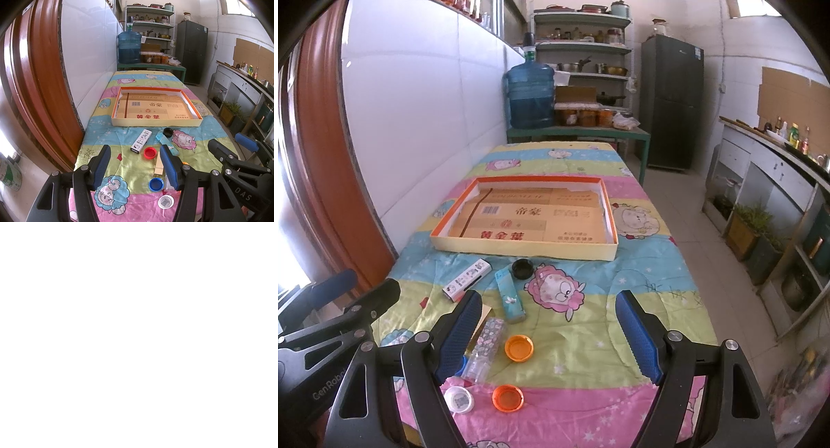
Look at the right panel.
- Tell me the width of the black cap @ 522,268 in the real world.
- Looks like 1.2 in.
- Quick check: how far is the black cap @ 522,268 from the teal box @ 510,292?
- Just about 1.8 in.
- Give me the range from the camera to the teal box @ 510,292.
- Looks like 10.1 in.
